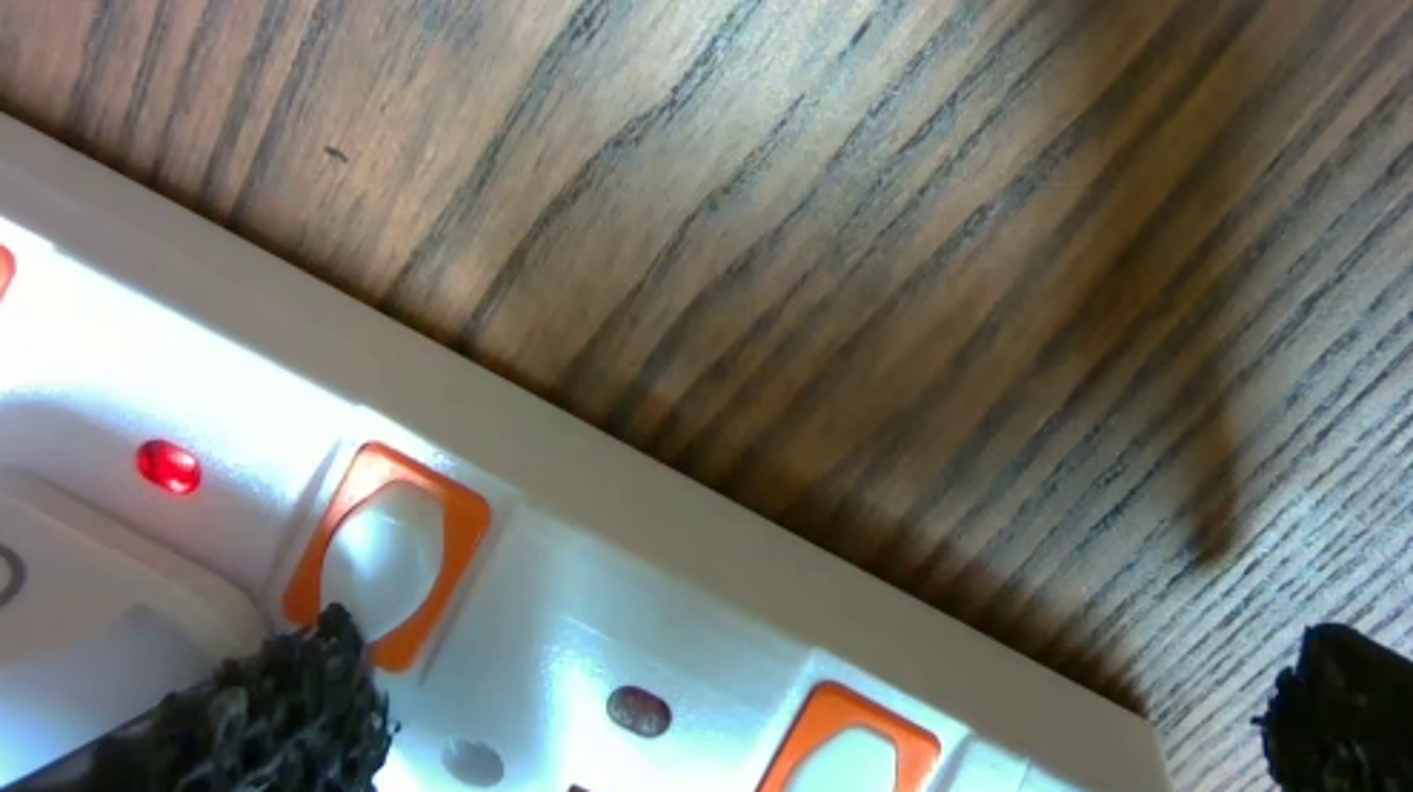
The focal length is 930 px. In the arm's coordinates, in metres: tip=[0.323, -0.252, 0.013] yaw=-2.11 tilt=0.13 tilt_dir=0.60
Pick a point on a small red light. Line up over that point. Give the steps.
Small red light: at (161, 458)
Spot straight below the gripper: (847, 639)
Gap right in the picture ≈ -0.069 m
Gap up in the picture ≈ 0.020 m
Picture right, in the arm's axes = (cos(yaw), sin(yaw)) = (cos(-2.11), sin(-2.11)) = (-0.513, -0.858)
Picture up, in the arm's axes = (-sin(yaw), cos(yaw)) = (0.858, -0.513)
Move = gap right · picture right + gap up · picture up = -0.069 · (-0.513, -0.858) + 0.020 · (0.858, -0.513) = (0.053, 0.049) m
Goal = tip + move = (0.323, -0.252) + (0.053, 0.049) = (0.376, -0.203) m
Distance to move = √(0.053² + 0.049²) = 0.072 m
Already lined up (within 0.02 m)? 0.072 ≥ 0.02, so no
